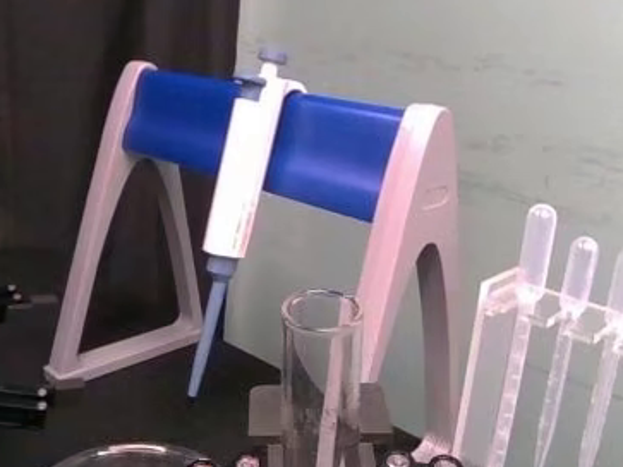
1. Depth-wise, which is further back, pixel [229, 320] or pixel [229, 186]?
Pixel [229, 320].
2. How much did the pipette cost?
I can't tell the pipette's price from a photo.
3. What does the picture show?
A white and blue pipette hangs on a stand with a blue crossbar, with a clear glass tube in front and a clear rack of translucent droppers on the right.
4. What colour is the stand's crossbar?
Blue.
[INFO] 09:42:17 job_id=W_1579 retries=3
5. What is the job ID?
The job ID is W_1579.
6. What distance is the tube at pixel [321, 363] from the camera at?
About 13.9 cm.
